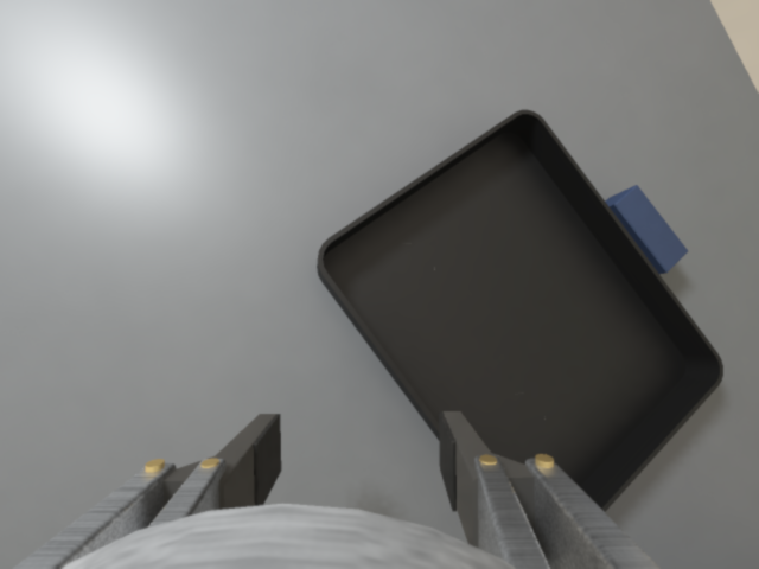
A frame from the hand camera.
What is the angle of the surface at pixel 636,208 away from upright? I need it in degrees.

90°.

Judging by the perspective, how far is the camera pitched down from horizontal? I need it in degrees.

77°.

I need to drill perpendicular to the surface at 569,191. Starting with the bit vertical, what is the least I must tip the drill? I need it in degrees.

89°.

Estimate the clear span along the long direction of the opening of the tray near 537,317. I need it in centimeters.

20.8 cm.

